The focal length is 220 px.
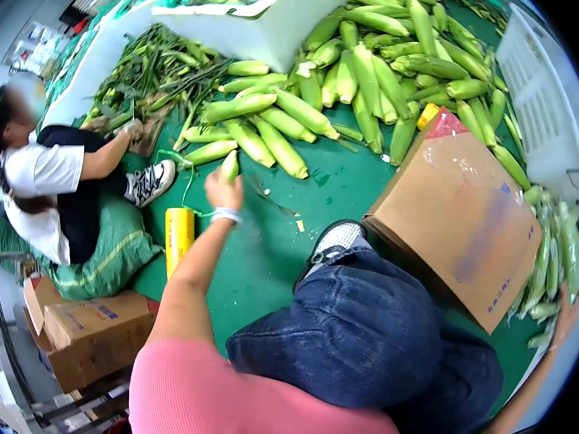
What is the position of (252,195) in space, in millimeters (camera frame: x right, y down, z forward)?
(-109, -65, 655)

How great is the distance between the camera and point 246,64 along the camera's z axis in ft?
2.003

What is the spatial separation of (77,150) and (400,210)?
0.810m

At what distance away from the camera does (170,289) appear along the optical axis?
11.04 inches

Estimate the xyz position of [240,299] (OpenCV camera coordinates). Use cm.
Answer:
(-14.8, 25.4, 64.0)

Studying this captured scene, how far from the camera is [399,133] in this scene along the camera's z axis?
1.728ft

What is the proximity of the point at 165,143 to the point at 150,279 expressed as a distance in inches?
21.40

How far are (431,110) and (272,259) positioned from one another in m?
0.624

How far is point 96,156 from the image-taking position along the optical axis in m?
0.441

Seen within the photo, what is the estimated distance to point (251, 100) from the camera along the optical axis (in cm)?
54.7

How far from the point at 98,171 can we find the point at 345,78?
747 millimetres

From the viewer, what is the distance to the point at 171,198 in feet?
2.360

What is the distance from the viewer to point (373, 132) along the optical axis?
1.787 ft

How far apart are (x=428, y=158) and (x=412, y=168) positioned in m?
0.042

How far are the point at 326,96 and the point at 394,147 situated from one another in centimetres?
23.6

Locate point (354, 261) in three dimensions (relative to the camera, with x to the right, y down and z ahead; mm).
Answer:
(116, 78, 380)

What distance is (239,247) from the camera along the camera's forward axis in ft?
2.184

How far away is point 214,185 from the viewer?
0.520 meters
